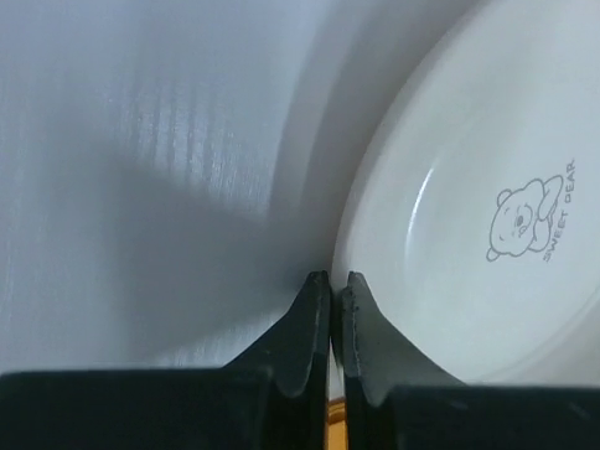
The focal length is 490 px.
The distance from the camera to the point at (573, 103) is 16.0 cm.
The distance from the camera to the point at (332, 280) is 14.4 cm.
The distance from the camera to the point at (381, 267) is 15.1 cm.
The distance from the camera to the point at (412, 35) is 13.4 cm.
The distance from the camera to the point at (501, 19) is 13.3 cm.
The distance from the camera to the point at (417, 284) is 16.3 cm.
